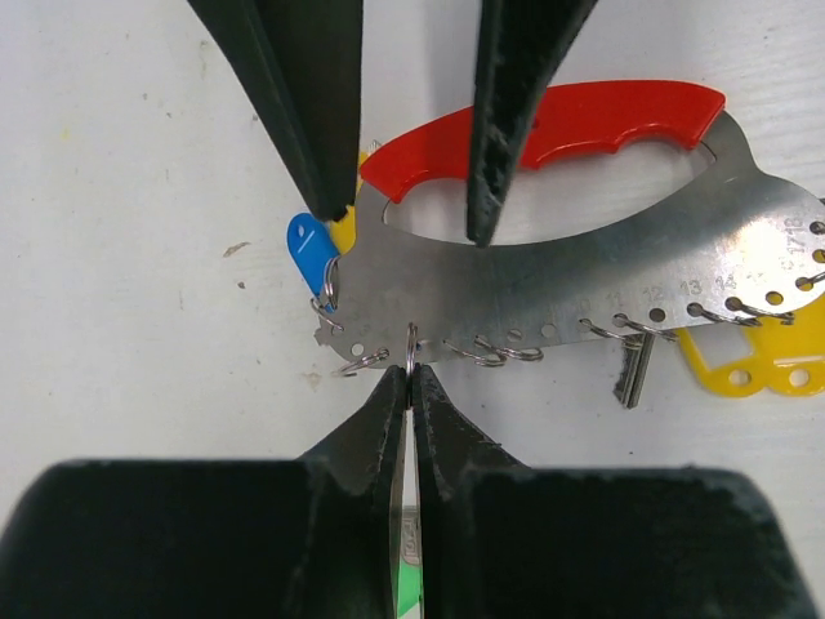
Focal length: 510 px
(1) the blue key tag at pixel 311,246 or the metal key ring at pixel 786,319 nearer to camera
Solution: the metal key ring
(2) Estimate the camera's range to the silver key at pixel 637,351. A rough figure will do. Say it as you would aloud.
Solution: one hundred seventy-two millimetres
